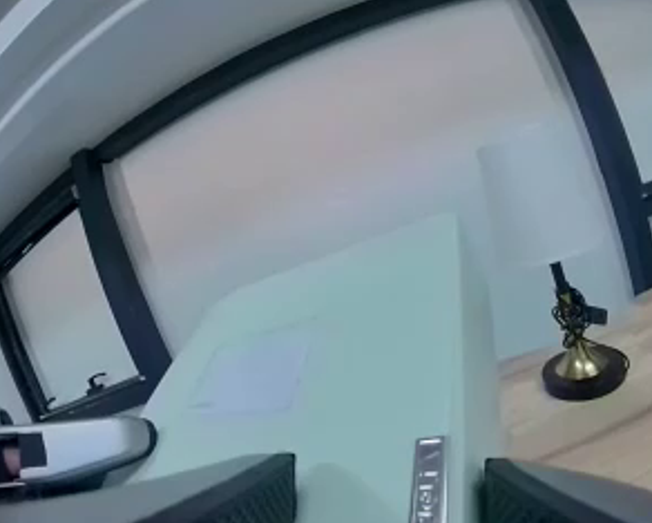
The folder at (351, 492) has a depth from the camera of 8.9 centimetres.
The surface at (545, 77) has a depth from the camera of 86.9 centimetres.
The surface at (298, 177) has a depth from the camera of 105.4 centimetres.
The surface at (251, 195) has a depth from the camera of 109.1 centimetres.
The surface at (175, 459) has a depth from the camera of 13.7 centimetres.
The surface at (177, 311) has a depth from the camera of 117.7 centimetres.
